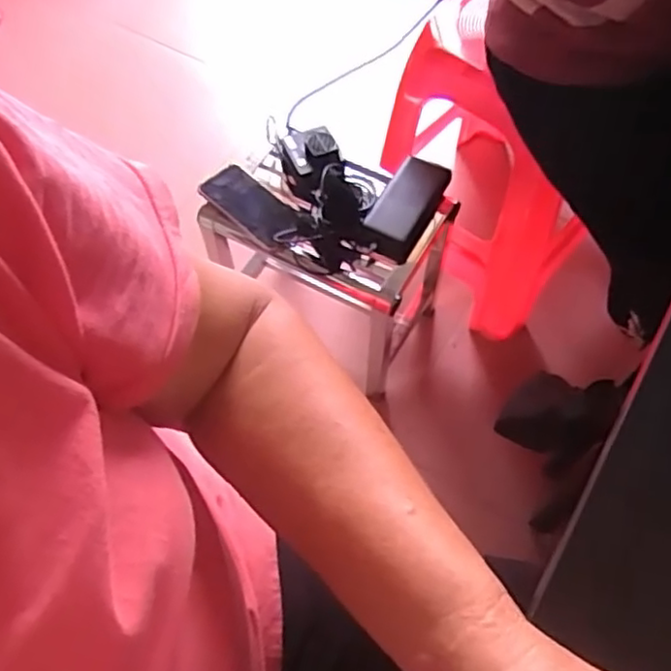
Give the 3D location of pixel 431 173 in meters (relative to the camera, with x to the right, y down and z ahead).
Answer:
(0.136, -0.229, 0.944)

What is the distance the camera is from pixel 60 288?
22.9cm

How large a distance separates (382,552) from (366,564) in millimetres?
11

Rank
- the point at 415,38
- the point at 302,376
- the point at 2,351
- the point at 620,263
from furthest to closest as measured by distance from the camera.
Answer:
the point at 415,38 > the point at 620,263 > the point at 302,376 > the point at 2,351

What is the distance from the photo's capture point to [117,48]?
1.620 meters

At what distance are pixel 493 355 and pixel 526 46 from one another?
56.2cm

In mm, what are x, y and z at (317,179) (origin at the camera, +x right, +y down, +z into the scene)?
(-25, -214, 920)

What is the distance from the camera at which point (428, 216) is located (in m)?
0.907

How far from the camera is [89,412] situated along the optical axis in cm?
24.4

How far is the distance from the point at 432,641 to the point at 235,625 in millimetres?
145

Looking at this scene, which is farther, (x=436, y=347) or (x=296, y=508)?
(x=436, y=347)

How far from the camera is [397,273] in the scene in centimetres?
89.8

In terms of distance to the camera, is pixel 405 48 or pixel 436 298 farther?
pixel 436 298

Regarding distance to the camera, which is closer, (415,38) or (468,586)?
(468,586)

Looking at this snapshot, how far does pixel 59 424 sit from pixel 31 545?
0.131 ft

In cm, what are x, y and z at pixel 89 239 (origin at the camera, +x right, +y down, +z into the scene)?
(-9.1, -3.5, 24.8)

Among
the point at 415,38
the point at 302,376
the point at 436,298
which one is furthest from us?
the point at 436,298

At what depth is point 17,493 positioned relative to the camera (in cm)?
21.5

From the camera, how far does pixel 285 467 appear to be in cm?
31.7

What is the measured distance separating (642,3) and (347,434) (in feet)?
2.019

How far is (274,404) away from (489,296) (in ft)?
2.816

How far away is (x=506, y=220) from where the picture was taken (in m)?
1.004

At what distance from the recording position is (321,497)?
0.991 ft
